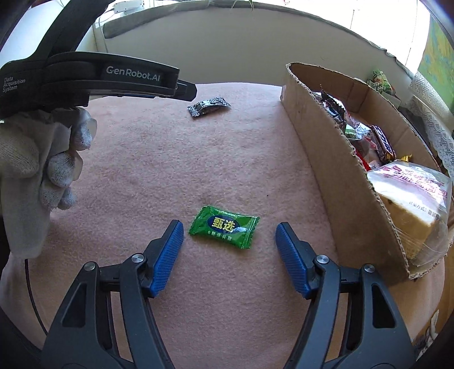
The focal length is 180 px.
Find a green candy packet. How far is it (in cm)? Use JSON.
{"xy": [234, 228], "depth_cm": 11.6}
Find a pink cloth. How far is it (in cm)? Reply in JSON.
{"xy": [229, 308], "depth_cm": 8.8}
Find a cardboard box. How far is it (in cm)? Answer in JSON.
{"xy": [365, 235], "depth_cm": 7.4}
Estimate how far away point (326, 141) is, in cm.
11.5
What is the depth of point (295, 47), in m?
0.481
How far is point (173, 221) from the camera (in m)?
0.110
